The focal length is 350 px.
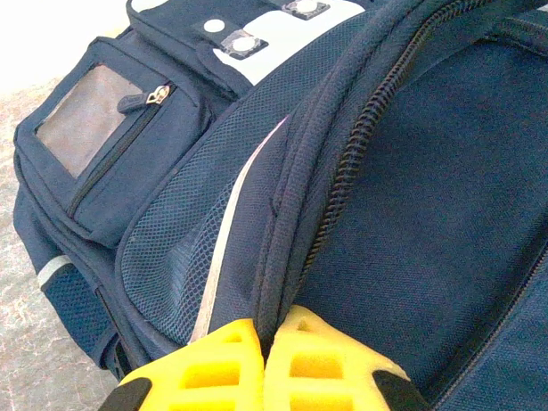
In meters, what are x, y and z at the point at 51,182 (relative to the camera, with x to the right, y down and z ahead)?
(-0.162, -0.017, 0.250)

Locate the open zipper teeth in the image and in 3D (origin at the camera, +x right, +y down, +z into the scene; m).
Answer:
(355, 139), at (0.020, -0.016, 0.088)

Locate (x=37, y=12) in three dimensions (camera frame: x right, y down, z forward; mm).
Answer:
(-259, -211, 373)

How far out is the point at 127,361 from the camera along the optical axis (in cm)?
21.4

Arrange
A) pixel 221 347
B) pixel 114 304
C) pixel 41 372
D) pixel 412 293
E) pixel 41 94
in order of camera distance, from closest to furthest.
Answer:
1. pixel 221 347
2. pixel 412 293
3. pixel 114 304
4. pixel 41 372
5. pixel 41 94

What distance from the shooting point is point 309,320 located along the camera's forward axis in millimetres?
85

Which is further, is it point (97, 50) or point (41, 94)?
point (41, 94)

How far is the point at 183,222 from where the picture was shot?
0.578 ft

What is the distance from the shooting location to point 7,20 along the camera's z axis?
14.82 inches

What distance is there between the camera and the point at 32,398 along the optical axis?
0.25 m

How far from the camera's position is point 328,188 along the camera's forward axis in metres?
0.09

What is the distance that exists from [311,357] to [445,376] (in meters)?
0.08

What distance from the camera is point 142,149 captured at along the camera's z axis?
0.22m

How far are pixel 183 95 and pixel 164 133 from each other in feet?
0.09

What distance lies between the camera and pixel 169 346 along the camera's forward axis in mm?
148

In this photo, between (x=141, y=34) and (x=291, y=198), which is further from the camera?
(x=141, y=34)

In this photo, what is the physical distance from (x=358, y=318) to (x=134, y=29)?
0.28 meters

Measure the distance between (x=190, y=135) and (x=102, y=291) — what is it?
11.0 cm
